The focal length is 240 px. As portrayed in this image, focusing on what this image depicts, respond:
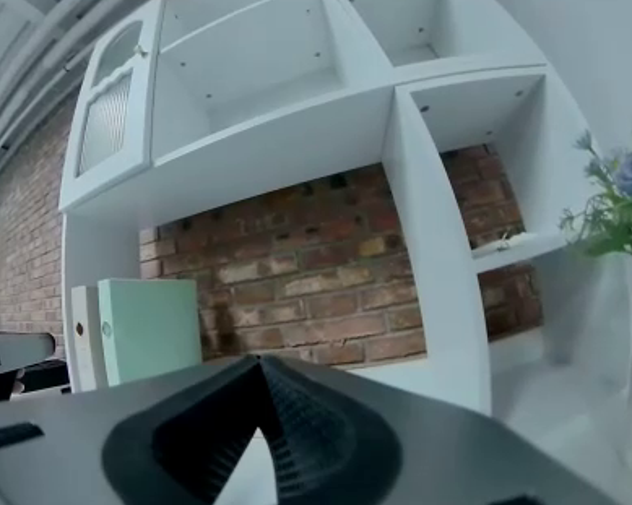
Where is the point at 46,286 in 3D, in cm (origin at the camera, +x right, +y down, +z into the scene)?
(-129.9, 19.7, 75.7)

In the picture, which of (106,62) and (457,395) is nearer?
(457,395)

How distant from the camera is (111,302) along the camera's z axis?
305 millimetres

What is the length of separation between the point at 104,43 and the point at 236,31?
0.506m

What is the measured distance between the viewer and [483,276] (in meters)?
0.541

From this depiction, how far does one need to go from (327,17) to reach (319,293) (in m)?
0.628

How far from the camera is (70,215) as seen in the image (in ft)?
1.251

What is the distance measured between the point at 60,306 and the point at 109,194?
2.892ft

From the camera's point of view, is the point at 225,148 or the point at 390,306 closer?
the point at 225,148

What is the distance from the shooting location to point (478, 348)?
25.7 centimetres

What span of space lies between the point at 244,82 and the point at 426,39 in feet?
1.682

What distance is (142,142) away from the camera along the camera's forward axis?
12.94 inches

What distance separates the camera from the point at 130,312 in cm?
34.0

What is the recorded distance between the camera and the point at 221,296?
620 millimetres

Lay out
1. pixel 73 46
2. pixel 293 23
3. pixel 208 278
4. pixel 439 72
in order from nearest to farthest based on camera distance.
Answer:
pixel 439 72 → pixel 293 23 → pixel 208 278 → pixel 73 46

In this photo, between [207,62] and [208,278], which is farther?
[208,278]

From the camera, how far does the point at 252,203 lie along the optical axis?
636 mm

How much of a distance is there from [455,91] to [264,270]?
535mm

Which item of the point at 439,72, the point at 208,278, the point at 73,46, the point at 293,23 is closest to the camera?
the point at 439,72

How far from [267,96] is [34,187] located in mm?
1606

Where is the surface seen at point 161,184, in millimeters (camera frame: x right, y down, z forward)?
(-293, -132, 400)

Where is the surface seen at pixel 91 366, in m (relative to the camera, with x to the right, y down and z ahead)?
(-0.383, 0.214, 0.302)

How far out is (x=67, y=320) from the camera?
343 millimetres
